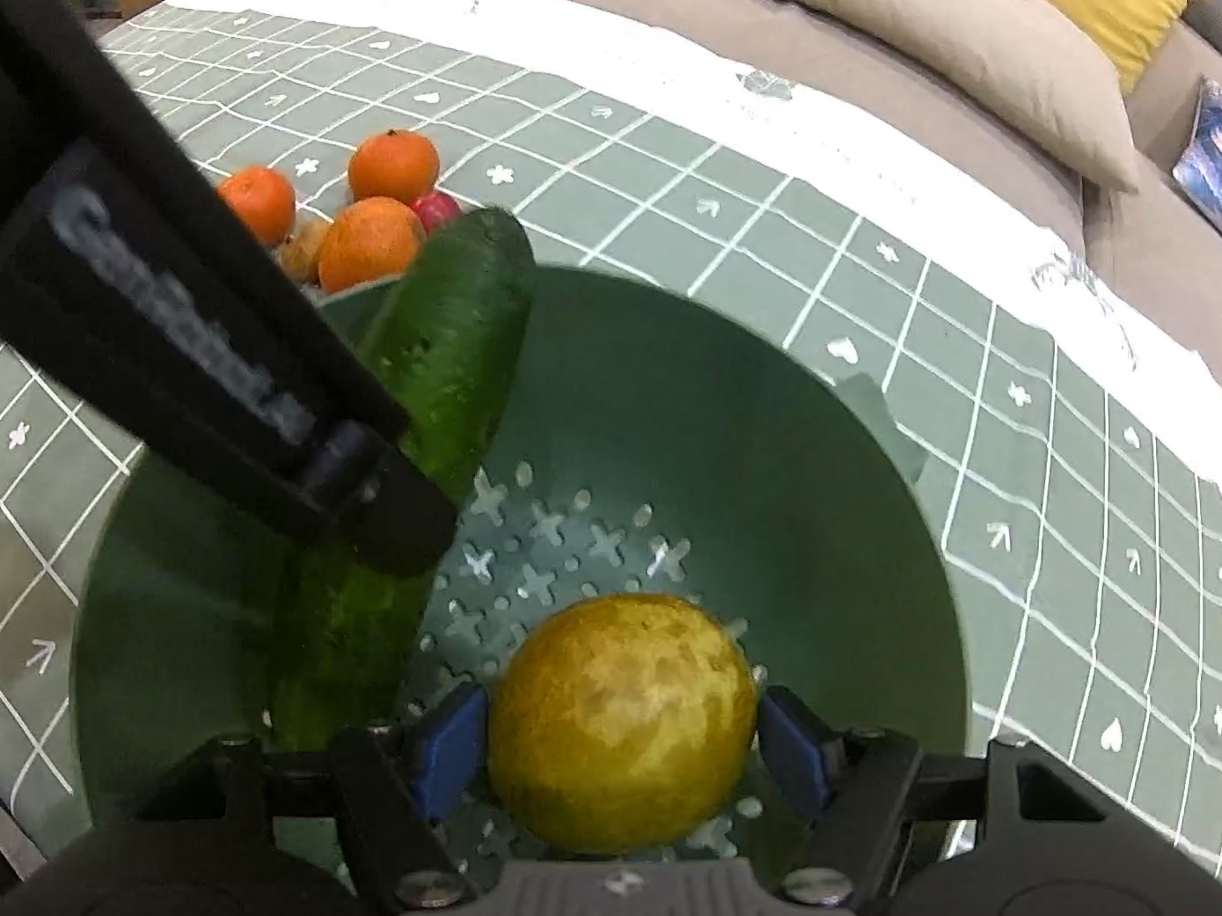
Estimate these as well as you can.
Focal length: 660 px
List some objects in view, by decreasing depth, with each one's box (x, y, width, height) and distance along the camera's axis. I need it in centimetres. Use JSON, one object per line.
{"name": "red radish", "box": [411, 191, 52, 43], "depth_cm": 24.4}
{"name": "green plastic colander", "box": [72, 267, 898, 621], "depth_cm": 13.1}
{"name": "green cucumber", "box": [269, 209, 267, 541], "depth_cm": 12.6}

